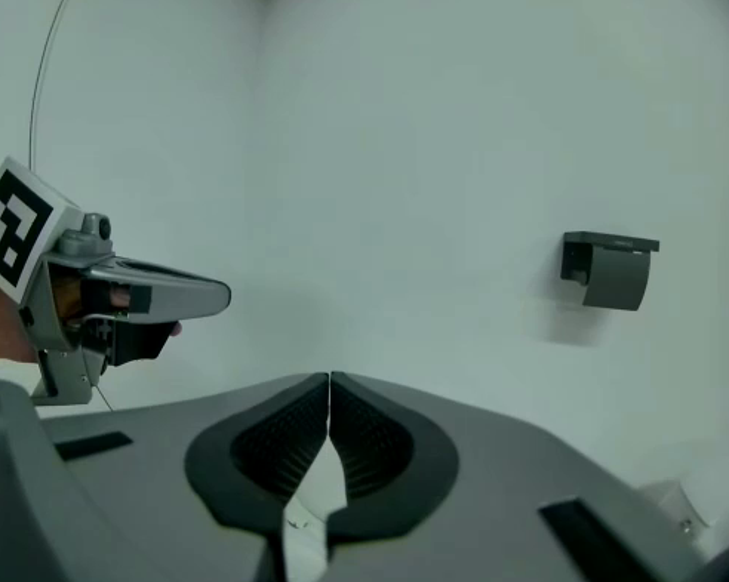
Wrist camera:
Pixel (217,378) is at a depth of 31.0 inches.
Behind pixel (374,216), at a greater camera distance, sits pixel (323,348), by 6.8 inches.
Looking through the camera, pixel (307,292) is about 28.9 inches away.
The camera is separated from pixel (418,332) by 22.9 inches.
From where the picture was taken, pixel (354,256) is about 24.6 inches away.
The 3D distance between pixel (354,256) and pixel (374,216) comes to 4.9 inches.
